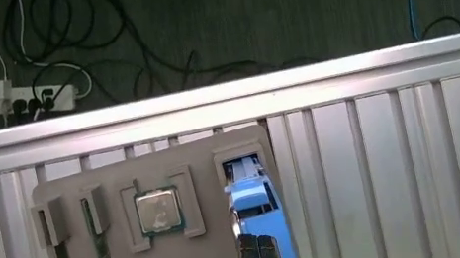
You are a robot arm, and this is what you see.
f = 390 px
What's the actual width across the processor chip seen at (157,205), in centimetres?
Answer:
Roughly 3.4 cm
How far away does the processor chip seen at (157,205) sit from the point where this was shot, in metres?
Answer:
Roughly 0.322 m
